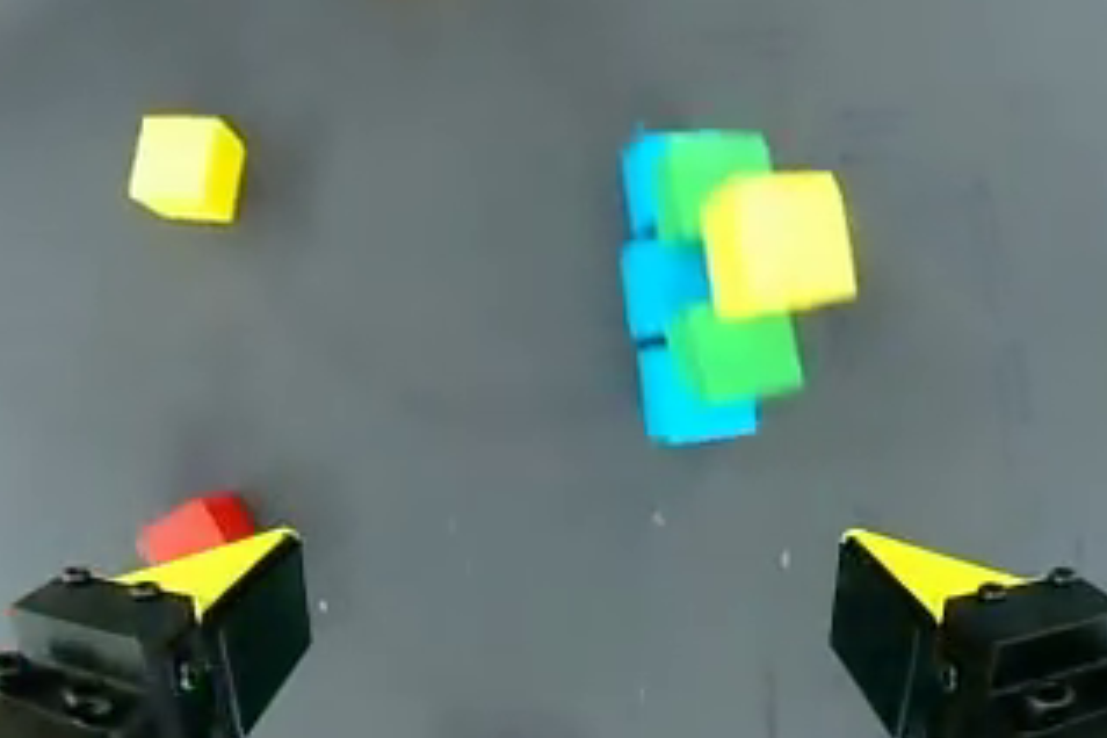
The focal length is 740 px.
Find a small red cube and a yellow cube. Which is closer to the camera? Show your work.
Small red cube: pixel (207, 520), depth ≈ 20.1 cm
Yellow cube: pixel (778, 241), depth ≈ 17.7 cm
Comparison: 17.7 < 20.1
Closer to the camera: yellow cube
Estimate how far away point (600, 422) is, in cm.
25.3
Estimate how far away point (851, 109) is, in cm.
28.7
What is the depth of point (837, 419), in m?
0.264
